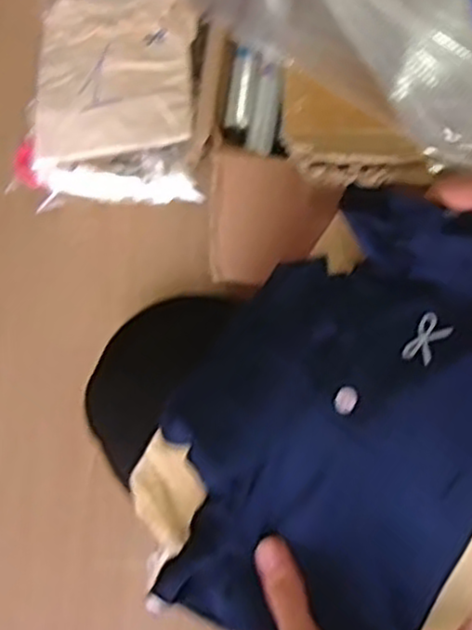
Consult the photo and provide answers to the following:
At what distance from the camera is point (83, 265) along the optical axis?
106.7 cm

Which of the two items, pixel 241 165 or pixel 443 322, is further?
pixel 241 165

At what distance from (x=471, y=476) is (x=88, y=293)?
2.411ft

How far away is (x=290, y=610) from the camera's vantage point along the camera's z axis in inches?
17.69

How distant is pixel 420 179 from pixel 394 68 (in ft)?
0.252

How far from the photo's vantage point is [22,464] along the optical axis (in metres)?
1.091

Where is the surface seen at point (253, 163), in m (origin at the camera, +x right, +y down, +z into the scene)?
(0.019, -0.172, 0.812)

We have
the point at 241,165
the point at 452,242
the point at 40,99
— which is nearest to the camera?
the point at 452,242

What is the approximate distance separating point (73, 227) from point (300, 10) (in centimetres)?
65.9

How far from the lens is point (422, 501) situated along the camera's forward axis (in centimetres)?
43.6

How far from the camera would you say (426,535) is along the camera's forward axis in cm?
44.0

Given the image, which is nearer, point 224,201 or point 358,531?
point 358,531

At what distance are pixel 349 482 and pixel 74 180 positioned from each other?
67.5cm

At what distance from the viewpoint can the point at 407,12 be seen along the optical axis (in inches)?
18.08

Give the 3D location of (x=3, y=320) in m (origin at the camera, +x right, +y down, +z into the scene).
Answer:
(-0.320, -0.003, 1.098)

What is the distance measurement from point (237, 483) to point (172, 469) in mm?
60

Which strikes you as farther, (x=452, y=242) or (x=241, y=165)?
(x=241, y=165)

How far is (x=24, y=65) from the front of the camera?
1.079 m

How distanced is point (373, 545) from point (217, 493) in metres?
0.092

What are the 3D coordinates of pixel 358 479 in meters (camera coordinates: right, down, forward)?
(0.071, 0.089, 0.440)

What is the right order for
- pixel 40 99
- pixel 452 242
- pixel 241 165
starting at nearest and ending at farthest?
pixel 452 242 → pixel 241 165 → pixel 40 99

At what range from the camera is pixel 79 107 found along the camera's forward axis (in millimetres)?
939

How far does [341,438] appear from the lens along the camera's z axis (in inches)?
17.26
